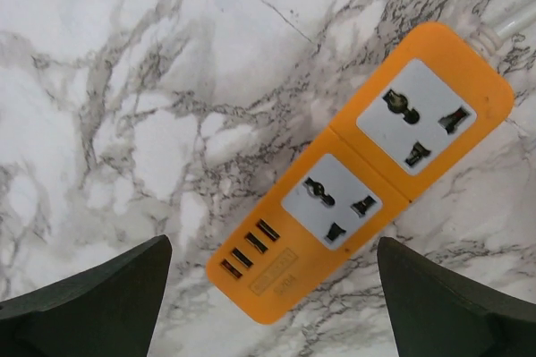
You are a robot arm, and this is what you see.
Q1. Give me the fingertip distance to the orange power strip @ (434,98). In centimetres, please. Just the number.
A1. 8.7

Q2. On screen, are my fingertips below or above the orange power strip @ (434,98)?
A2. below

